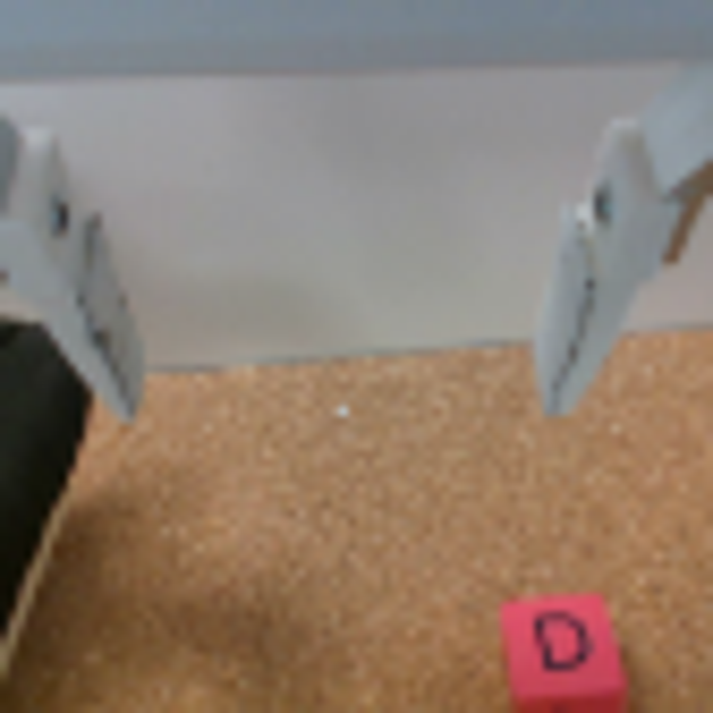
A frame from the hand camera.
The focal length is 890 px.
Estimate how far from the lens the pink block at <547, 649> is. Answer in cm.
~28.1 cm
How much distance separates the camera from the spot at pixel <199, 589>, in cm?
~35.4 cm
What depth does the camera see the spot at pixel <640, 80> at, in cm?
~35.5 cm
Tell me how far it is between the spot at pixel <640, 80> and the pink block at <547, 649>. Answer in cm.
~22.0 cm
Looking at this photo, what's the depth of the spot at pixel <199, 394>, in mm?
~434 mm
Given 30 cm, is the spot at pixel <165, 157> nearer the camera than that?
No
